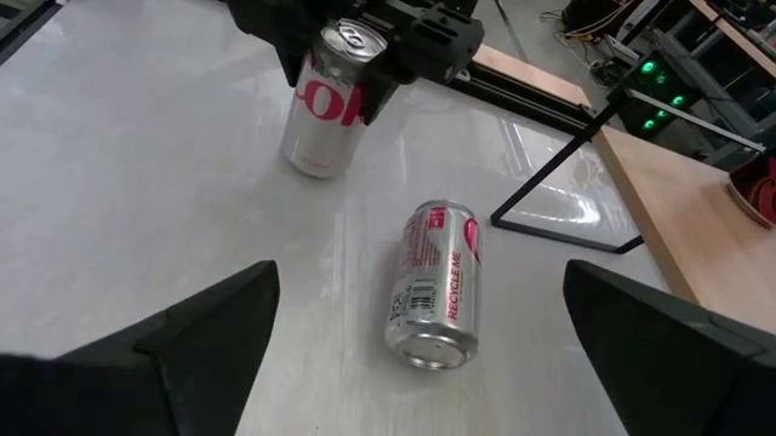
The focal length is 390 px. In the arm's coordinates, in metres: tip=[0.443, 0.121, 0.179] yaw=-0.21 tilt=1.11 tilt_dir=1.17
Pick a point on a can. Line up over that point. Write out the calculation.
Can: at (432, 328)
Spot straight below the gripper: (298, 431)
Gap right in the image ≈ 0.067 m
Gap up in the image ≈ 0.052 m
Image right, in the arm's axes = (cos(yaw), sin(yaw)) = (cos(-0.21), sin(-0.21)) = (0.978, -0.208)
Image up, in the arm's axes = (-sin(yaw), cos(yaw)) = (0.208, 0.978)
Move = gap right * image right + gap up * image up = 0.067 * (0.978, -0.208) + 0.052 * (0.208, 0.978) = (0.076, 0.037) m
Goal = tip + move = (0.443, 0.121) + (0.076, 0.037) = (0.519, 0.158) m
Length of the move = sqrt(0.076^2 + 0.037^2) = 0.085 m
Already lined up (within 0.02 m)? 0.085 >= 0.02, so no
